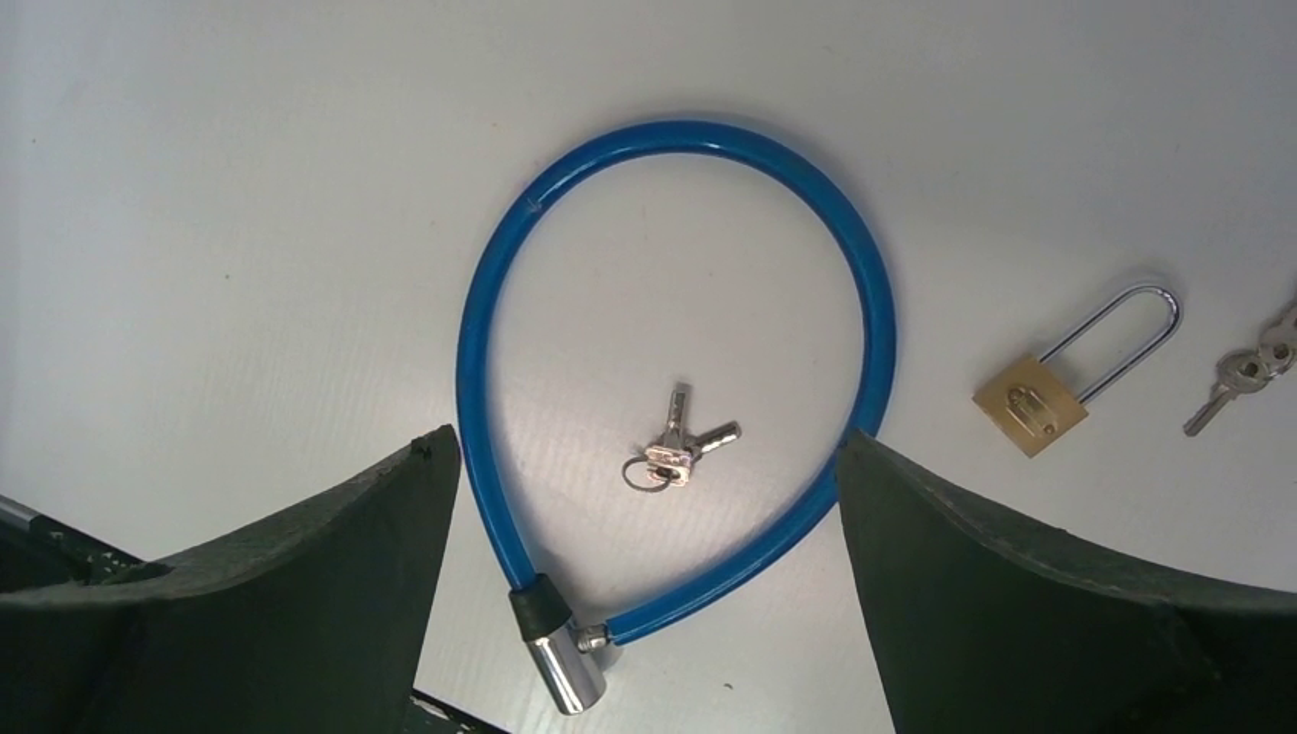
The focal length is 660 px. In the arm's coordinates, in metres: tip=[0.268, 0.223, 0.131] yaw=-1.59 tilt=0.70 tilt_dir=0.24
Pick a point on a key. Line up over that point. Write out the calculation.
Key: at (1241, 370)
Spot straight below the gripper: (713, 341)
Offset right in the picture ≈ 0.190 m
Offset up in the picture ≈ -0.004 m
Picture right, in the arm's axes = (cos(yaw), sin(yaw)) = (cos(-1.59), sin(-1.59)) = (-0.019, -1.000)
Picture up, in the arm's axes = (-sin(yaw), cos(yaw)) = (1.000, -0.019)
Move = offset right × picture right + offset up × picture up = 0.190 × (-0.019, -1.000) + (-0.004) × (1.000, -0.019) = (-0.008, -0.190) m
Goal = tip + move = (0.268, 0.223) + (-0.008, -0.190) = (0.260, 0.033) m
Distance to move = √((-0.008)² + (-0.190)²) = 0.190 m
Lined up before moving (within 0.02 m)? 0.190 ≥ 0.02, so no
